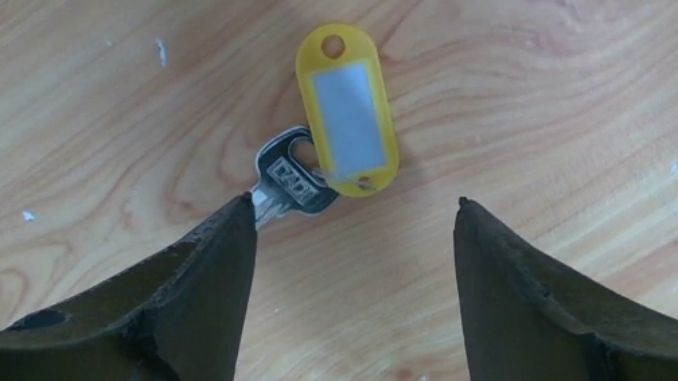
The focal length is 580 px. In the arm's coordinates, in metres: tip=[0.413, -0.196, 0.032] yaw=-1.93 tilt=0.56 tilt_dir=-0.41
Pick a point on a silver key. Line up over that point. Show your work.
Silver key: pixel (291, 183)
Going straight down, the gripper lands at: (353, 187)
Gap right in the picture ≈ -0.018 m
Gap up in the picture ≈ 0.000 m
Picture right, in the arm's axes = (cos(yaw), sin(yaw)) = (cos(-1.93), sin(-1.93)) = (-0.352, -0.936)
Picture up, in the arm's axes = (-sin(yaw), cos(yaw)) = (0.936, -0.352)
Move = gap right × picture right + gap up × picture up = -0.018 × (-0.352, -0.936) + 0.000 × (0.936, -0.352) = (0.006, 0.017) m
New position = tip + move = (0.413, -0.196) + (0.006, 0.017) = (0.419, -0.179) m
Length of the move = √(0.006² + 0.017²) = 0.018 m
Lined up before the move (within 0.02 m)? 0.018 < 0.02, so yes
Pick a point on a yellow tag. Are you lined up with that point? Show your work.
Yellow tag: pixel (347, 113)
Going straight down, the gripper lands at: (353, 187)
Gap right in the picture ≈ -0.002 m
Gap up in the picture ≈ 0.022 m
Picture right, in the arm's axes = (cos(yaw), sin(yaw)) = (cos(-1.93), sin(-1.93)) = (-0.352, -0.936)
Picture up, in the arm's axes = (-sin(yaw), cos(yaw)) = (0.936, -0.352)
Move = gap right × picture right + gap up × picture up = -0.002 × (-0.352, -0.936) + 0.022 × (0.936, -0.352) = (0.021, -0.006) m
New position = tip + move = (0.413, -0.196) + (0.021, -0.006) = (0.434, -0.202) m
Length of the move = √(0.021² + (-0.006)²) = 0.022 m
Lined up (within 0.02 m)? 0.022 ≥ 0.02, so no
